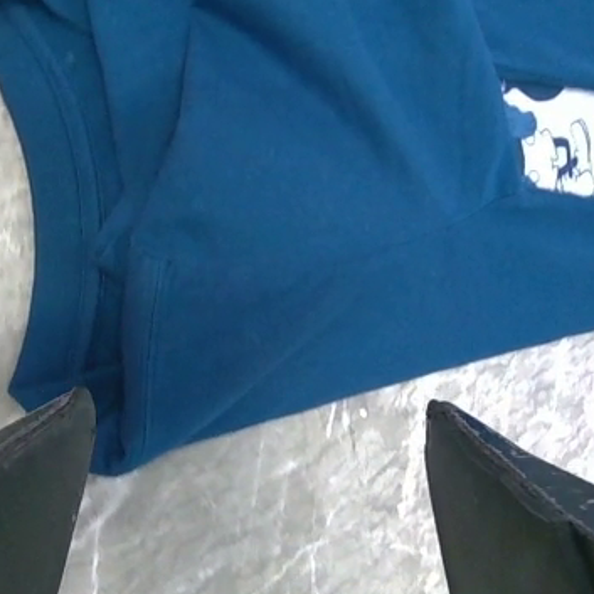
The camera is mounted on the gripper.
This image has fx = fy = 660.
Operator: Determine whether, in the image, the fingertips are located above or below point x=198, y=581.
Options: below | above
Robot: above
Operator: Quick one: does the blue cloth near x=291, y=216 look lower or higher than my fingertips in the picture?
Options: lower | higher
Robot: higher
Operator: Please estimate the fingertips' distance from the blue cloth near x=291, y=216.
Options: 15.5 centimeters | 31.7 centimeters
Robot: 15.5 centimeters
